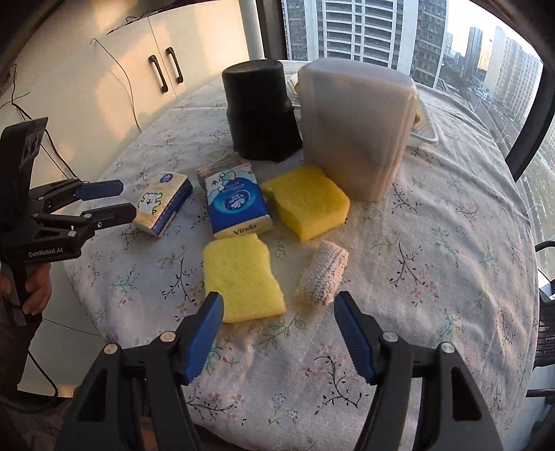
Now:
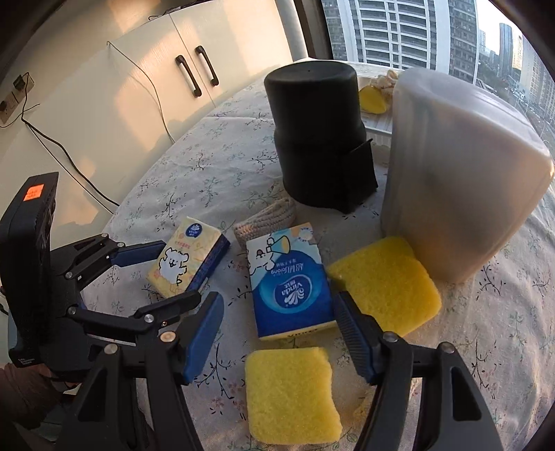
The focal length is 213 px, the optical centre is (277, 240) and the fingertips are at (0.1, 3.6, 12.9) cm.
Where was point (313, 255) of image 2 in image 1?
[251, 179]
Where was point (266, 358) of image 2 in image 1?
[218, 245]
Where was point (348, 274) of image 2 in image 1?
[275, 187]
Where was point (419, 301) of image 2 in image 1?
[329, 200]
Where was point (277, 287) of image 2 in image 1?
[226, 199]
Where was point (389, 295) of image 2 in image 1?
[305, 196]
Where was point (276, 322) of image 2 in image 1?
[225, 220]
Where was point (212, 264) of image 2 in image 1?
[180, 201]
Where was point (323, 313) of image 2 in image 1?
[259, 211]
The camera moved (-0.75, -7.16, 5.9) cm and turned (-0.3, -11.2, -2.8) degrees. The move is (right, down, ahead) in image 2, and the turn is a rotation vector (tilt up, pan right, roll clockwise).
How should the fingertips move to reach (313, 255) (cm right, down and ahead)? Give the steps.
Same point in image 1: (251, 179)
Lens distortion: small
Corrected for the turn = (251, 179) rotated by (0.3, 11.2, 2.8) degrees = (296, 178)
Shift in y = 178 - 255 = -77 px
Pixels from centre = 178 - 240 = -62 px
Depth = (focal length × move down - pixels from centre × move ahead) / shift = (213 × (-7.16) - (-62) × 5.9) / (-77) = (-1525.08 - (-365.8)) / (-77) = -1159.28 / (-77) = 15.1 cm
Right of the camera = (x - centre x) × depth / focal length = (313 - 277) × 15.1 / 213 = 2.6 cm
Down from the camera = (y - centre y) × depth / focal length = (255 - 240) × 15.1 / 213 = 1.1 cm
Offset = (right, down, depth) - fingertips = (2.6, 1.1, 15.1) - (0.1, 3.6, 12.9) = (2.5, -2.5, 2.2) cm
If I closed now, would that point be between the fingertips? no
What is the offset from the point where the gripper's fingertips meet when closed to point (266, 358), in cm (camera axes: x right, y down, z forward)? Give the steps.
Same point in image 1: (218, 245)
Lens distortion: too large to triangulate
Estimated depth ≈ 11.7 cm
Right of the camera ≈ -0.7 cm
Down from the camera ≈ 7.2 cm
Offset = (right, down, depth) - fingertips = (-0.7, 7.2, 11.7) - (0.1, 3.6, 12.9) = (-0.8, 3.6, -1.2) cm
If I closed now, would that point be between the fingertips? no
